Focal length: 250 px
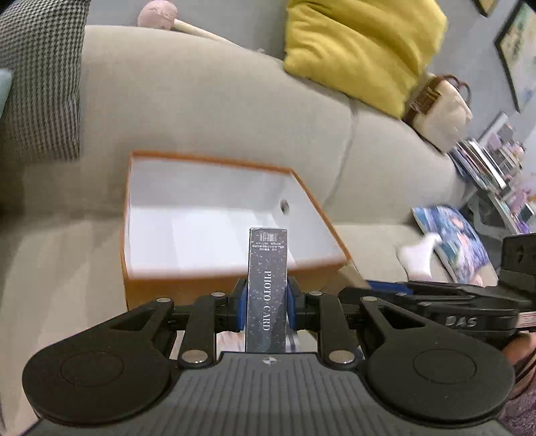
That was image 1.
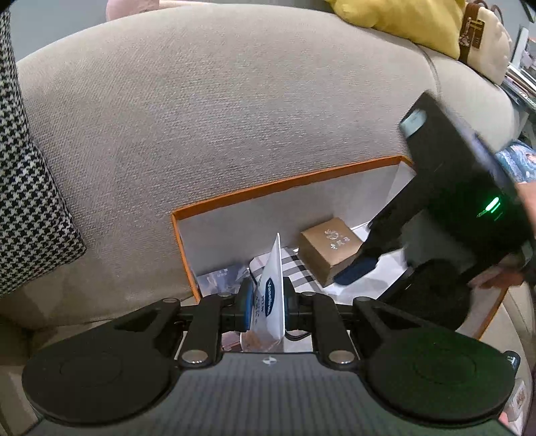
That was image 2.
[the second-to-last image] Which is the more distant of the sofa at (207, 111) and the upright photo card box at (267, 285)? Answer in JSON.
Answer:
{"answer": "sofa"}
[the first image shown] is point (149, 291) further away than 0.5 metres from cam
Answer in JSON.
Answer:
{"answer": false}
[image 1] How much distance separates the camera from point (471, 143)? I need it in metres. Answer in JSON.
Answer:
{"answer_m": 0.776}
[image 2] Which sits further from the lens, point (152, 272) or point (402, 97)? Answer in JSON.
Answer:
{"answer": "point (402, 97)"}
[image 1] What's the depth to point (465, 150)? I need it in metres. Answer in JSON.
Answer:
{"answer_m": 0.768}
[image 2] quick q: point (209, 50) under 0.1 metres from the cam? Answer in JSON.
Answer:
{"answer": false}
